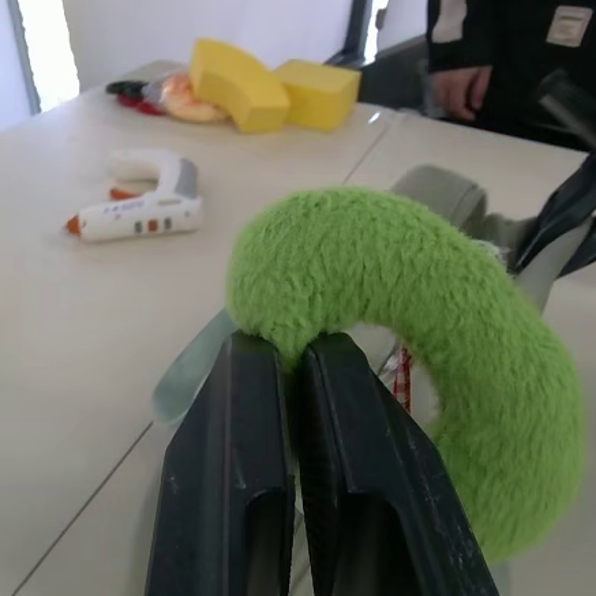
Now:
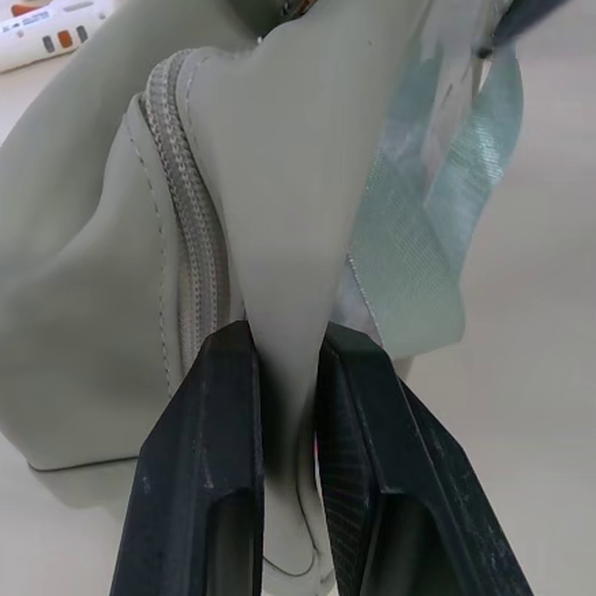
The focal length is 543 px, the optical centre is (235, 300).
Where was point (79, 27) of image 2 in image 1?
[167, 219]
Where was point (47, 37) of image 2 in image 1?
[138, 222]
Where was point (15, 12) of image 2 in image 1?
[114, 195]
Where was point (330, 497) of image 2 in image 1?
on the gripper
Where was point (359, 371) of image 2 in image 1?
on the gripper
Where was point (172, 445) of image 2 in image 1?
on the gripper
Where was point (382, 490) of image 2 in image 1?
on the gripper
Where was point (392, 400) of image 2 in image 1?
on the gripper
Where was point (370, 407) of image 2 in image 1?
on the gripper
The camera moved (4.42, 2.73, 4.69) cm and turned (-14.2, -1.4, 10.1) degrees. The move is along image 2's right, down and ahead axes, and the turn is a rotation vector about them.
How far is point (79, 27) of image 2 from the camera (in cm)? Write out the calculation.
In image 1: (167, 219)
Lens distortion: small
Corrected for the turn = (167, 219) rotated by (14.2, 1.4, -10.1) degrees = (150, 88)
Shift in x = 150 - 79 = 71 px
Pixels from centre = 150 - 235 = -85 px
Depth = (focal length * move right - pixels from centre * move ahead) / shift = (543 * 4.42 - (-85) * 4.69) / 71 = (2400.06 - (-398.65)) / 71 = 2798.71 / 71 = 39.4 cm
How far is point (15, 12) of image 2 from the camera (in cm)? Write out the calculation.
In image 1: (114, 195)
Lens distortion: small
Corrected for the turn = (114, 195) rotated by (14.2, 1.4, -10.1) degrees = (89, 71)
Shift in x = 89 - 15 = 74 px
Pixels from centre = 89 - 235 = -146 px
Depth = (focal length * move right - pixels from centre * move ahead) / shift = (543 * 4.42 - (-146) * 4.69) / 74 = (2400.06 - (-684.74)) / 74 = 3084.8 / 74 = 41.7 cm
